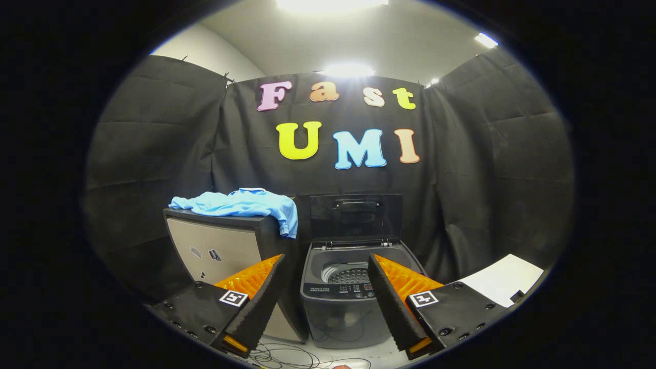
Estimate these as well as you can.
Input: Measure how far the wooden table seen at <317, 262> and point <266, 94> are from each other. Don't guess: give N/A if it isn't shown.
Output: N/A
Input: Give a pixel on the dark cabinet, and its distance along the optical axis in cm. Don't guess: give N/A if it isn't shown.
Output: <220, 246>, 32.4 centimetres
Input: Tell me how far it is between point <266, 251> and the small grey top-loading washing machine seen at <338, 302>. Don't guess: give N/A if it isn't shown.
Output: Roughly 24.0 centimetres in a straight line.
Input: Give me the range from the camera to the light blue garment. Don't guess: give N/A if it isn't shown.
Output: 37.1 centimetres from the camera.
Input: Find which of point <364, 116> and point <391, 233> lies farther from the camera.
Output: Point <364, 116> is farther.
